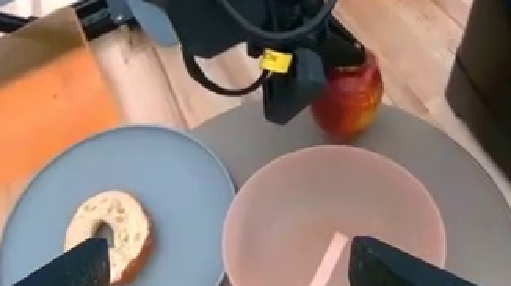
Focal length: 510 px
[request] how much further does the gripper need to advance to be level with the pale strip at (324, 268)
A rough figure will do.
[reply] 0.30 m.
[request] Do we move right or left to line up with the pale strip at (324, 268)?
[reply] Right.
